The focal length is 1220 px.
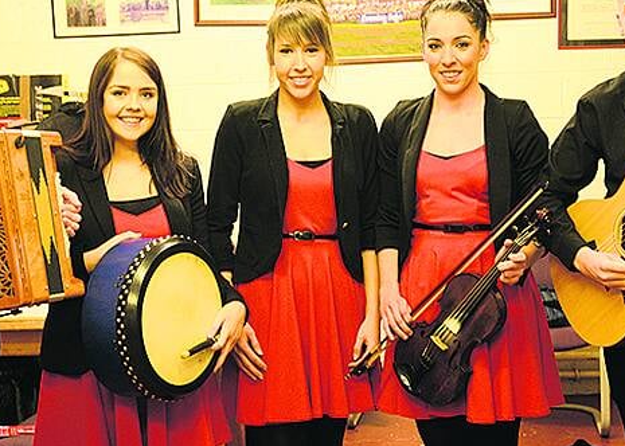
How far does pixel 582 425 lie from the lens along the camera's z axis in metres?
5.43

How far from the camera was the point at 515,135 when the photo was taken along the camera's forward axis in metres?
2.89

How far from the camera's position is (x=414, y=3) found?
19.4ft

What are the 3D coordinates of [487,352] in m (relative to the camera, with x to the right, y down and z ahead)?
(0.41, 0.30, 2.85)

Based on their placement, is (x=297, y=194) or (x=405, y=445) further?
(x=405, y=445)

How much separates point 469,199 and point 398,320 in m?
0.33

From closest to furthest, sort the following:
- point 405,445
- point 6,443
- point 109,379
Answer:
1. point 109,379
2. point 6,443
3. point 405,445

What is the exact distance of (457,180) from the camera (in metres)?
2.87

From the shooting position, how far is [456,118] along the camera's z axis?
2.94m

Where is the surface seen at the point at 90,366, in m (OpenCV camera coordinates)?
(-0.48, 0.31, 2.64)

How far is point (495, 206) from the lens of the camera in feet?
9.33

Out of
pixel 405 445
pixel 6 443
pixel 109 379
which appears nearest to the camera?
pixel 109 379

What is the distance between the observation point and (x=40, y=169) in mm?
2437

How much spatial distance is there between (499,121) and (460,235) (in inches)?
11.2

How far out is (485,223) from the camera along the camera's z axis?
2.87 m

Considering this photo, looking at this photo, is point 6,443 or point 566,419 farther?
point 566,419

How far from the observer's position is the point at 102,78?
2746mm

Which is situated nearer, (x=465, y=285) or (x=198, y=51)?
(x=465, y=285)

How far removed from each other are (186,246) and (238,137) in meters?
0.41

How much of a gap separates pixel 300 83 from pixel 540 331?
2.71ft

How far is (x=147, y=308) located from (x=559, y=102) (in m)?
3.78

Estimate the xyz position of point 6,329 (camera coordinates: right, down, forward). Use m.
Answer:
(-0.94, 0.33, 3.72)

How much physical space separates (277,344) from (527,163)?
2.40 feet
